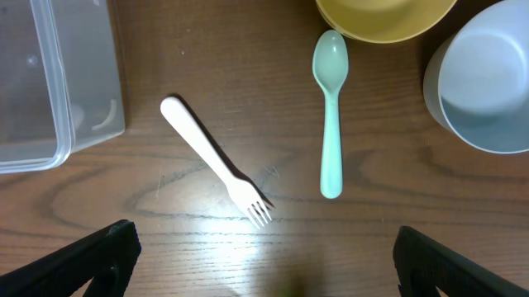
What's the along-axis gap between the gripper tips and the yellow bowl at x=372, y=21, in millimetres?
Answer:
Approx. 196 millimetres.
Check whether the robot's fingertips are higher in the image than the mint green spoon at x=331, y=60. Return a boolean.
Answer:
False.
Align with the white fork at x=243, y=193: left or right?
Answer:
Pretty sure it's left.
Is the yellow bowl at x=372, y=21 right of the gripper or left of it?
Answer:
Right.
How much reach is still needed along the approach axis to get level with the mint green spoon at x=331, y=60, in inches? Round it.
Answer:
7 inches along the approach axis.
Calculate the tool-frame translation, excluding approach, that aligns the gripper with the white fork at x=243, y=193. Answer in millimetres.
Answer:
The sideways and vertical offset from the gripper's axis to the white fork at x=243, y=193 is 20 millimetres to the left and 88 millimetres down.
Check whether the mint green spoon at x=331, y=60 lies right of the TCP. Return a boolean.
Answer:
True
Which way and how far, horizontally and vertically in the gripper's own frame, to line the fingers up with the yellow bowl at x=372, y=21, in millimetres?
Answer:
Shift 99 millimetres to the right and 75 millimetres up.
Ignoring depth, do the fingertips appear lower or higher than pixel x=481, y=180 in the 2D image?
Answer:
In the 2D image, the fingertips appear lower than pixel x=481, y=180.
